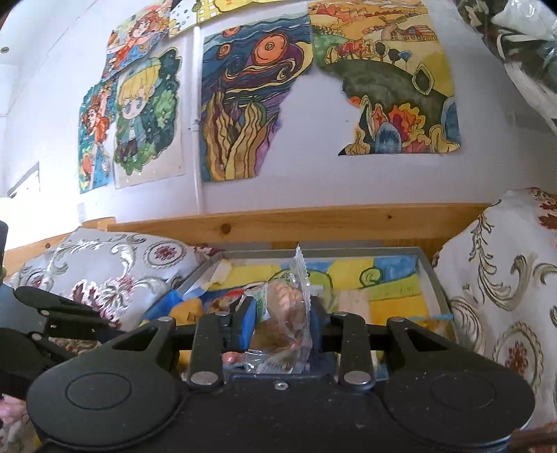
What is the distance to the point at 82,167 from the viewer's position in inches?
26.32

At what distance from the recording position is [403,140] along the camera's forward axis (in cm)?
40.8

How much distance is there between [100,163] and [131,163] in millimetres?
164

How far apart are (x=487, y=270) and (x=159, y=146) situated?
67.4 centimetres

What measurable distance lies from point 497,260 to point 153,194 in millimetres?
686

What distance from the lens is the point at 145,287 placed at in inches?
13.86

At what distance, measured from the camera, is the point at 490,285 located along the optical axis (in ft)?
0.69

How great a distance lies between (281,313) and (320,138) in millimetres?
398

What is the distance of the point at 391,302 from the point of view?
1.014 ft

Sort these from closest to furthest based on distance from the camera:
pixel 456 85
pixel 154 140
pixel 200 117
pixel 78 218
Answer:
pixel 456 85
pixel 200 117
pixel 154 140
pixel 78 218

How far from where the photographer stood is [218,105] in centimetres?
49.0

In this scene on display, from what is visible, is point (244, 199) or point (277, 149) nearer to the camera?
point (277, 149)

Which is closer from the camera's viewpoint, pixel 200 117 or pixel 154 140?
pixel 200 117

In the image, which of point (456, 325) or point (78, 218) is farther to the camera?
point (78, 218)

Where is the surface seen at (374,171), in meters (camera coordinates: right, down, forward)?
(0.166, -0.124, 0.436)

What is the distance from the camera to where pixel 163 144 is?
0.55 meters

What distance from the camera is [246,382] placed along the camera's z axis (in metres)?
0.05

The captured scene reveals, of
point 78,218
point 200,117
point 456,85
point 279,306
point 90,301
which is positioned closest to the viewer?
point 279,306

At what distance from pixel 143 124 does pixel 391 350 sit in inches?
27.78

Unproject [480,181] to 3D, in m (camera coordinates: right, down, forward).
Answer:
(0.371, -0.110, 0.375)

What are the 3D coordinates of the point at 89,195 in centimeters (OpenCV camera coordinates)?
(-63.1, -14.8, 67.6)

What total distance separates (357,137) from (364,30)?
0.24 metres

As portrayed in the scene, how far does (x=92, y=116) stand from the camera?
0.62 m
